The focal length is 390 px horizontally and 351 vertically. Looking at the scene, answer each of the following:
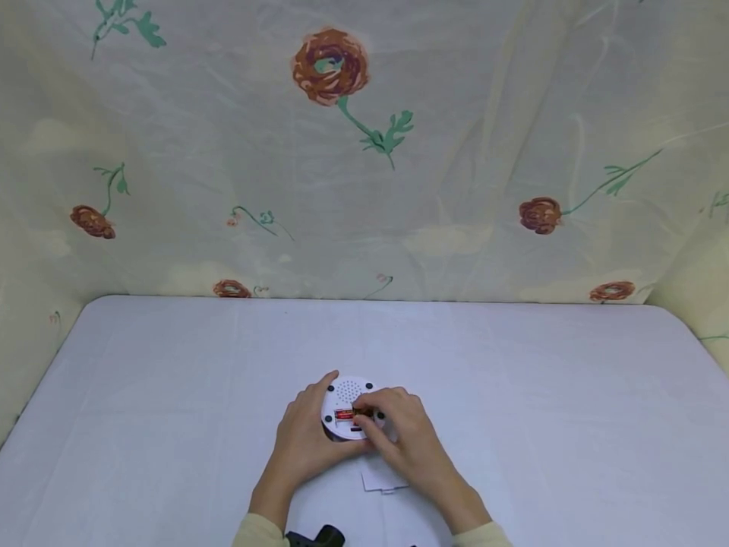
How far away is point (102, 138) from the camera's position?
404 mm

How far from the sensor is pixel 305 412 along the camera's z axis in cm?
47.7

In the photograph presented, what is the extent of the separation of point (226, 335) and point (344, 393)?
22.6 cm

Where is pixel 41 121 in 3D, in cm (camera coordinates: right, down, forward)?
(-36.0, -19.0, 38.4)

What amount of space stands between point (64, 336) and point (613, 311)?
90.1 centimetres

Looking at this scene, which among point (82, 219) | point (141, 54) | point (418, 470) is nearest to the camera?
point (141, 54)

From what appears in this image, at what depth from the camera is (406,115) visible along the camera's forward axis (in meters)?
0.426

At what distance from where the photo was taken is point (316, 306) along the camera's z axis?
26.47 inches

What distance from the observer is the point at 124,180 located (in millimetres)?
460

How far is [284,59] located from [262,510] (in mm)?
501

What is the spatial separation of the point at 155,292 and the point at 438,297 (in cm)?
49.3

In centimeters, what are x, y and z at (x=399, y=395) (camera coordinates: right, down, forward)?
(4.0, 16.1, 47.4)

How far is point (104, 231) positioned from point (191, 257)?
0.131 meters

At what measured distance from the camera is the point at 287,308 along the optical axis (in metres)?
0.660

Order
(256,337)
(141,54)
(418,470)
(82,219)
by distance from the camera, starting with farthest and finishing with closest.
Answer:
(256,337) → (82,219) → (418,470) → (141,54)

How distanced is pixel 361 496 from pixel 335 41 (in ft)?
1.753

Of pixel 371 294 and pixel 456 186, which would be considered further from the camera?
pixel 371 294

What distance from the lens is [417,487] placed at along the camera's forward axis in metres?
0.424

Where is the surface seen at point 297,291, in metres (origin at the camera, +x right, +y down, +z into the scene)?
(-0.116, 0.035, 0.663)

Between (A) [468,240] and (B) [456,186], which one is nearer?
(B) [456,186]

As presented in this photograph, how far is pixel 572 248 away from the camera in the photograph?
1.962 feet

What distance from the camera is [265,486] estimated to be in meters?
0.417

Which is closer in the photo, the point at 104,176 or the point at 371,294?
the point at 104,176
